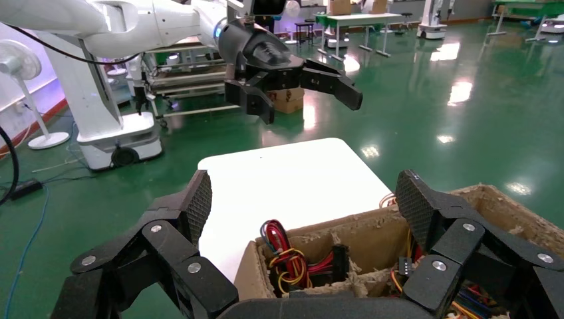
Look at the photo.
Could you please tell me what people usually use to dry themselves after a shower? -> A towel
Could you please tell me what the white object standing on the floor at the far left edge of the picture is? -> It is a white standing fan.
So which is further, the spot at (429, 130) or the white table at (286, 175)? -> spot at (429, 130)
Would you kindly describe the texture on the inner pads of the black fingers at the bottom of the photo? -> The pads have a finely ridged texture.
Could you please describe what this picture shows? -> A robot's black gripper fingers are over a cardboard container of wires and small parts beside a white surface, with a white robot arm and other equipment in a room with a shiny green floor.
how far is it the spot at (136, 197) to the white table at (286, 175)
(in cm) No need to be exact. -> 149
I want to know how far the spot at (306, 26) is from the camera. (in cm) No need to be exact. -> 490
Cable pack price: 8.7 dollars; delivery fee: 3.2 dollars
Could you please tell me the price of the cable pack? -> 8.7 dollars
